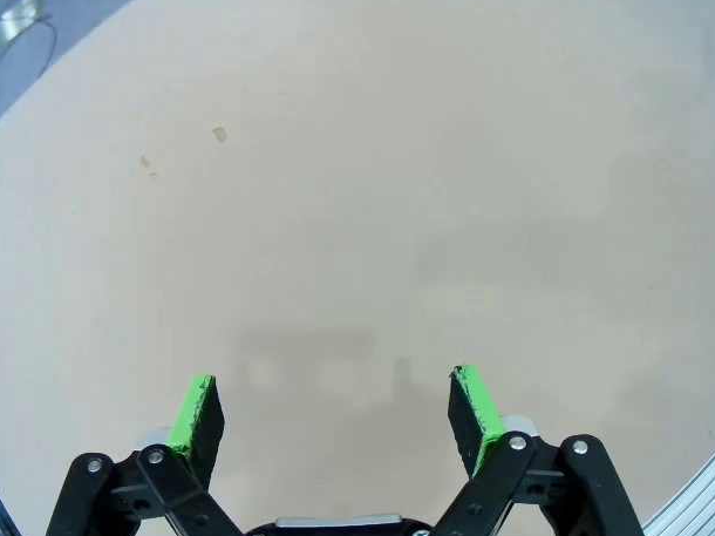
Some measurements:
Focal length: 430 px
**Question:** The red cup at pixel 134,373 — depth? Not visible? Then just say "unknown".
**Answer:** unknown

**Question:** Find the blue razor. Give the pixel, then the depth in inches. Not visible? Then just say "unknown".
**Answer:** unknown

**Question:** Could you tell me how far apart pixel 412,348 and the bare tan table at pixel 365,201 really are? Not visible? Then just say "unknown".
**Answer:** 3.7in

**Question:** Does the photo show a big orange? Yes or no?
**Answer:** no

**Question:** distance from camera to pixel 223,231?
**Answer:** 10.2in

